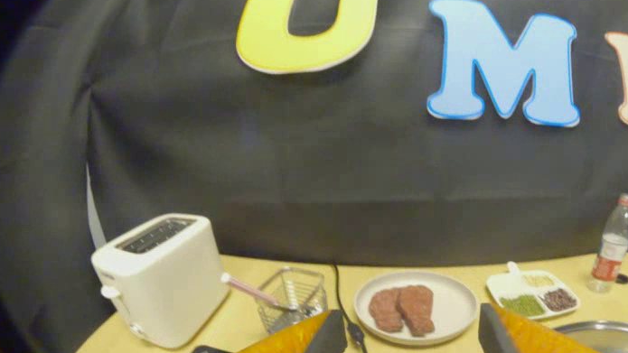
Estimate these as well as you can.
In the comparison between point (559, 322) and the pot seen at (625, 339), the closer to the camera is the pot seen at (625, 339).
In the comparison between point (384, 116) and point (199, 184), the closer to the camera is point (384, 116).
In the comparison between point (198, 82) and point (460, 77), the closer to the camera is point (460, 77).
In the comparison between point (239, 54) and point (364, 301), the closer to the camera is point (364, 301).
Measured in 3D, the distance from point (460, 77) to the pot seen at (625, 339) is 62.6cm.
